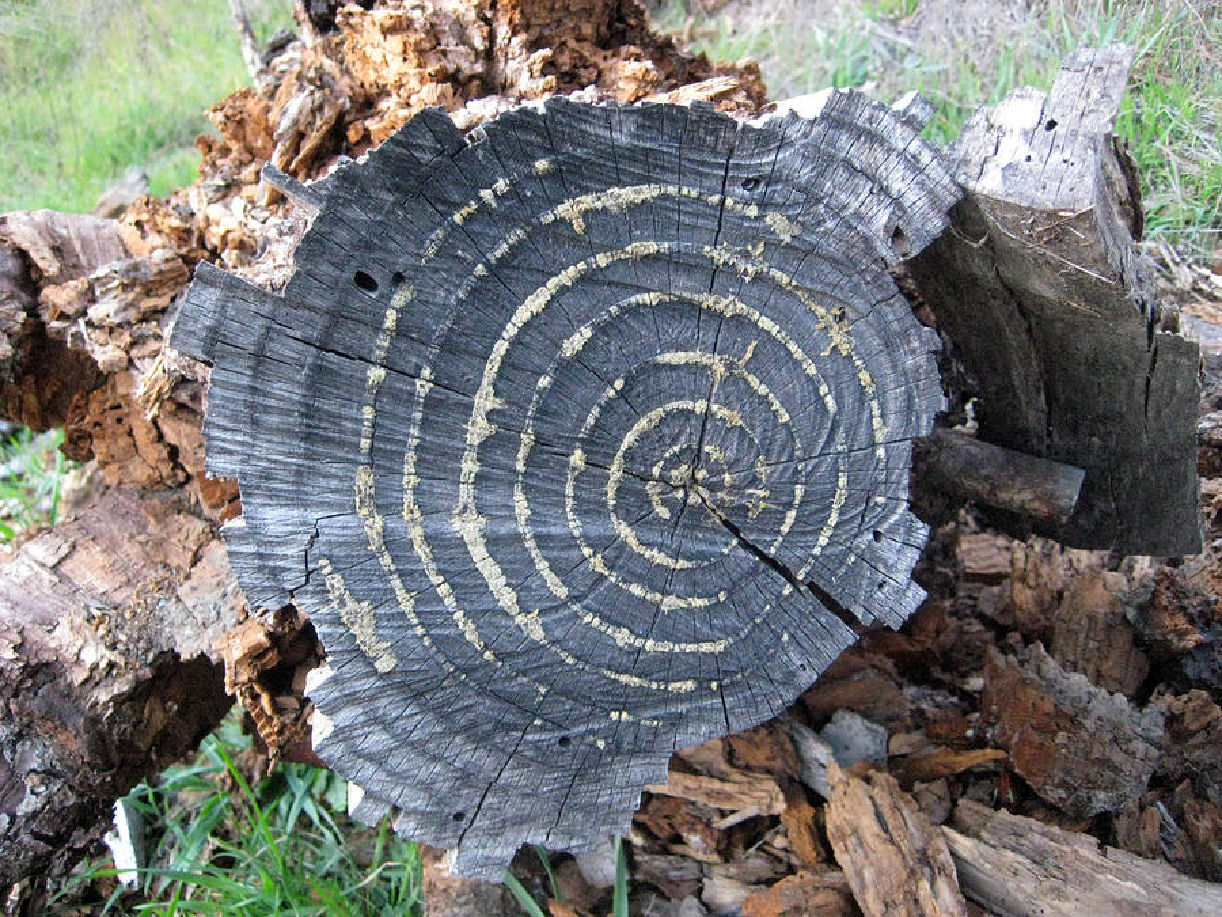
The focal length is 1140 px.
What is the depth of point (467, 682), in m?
0.427
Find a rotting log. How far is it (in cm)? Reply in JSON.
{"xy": [580, 446], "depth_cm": 41.3}
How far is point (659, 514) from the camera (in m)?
0.429
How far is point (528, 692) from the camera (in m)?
0.434
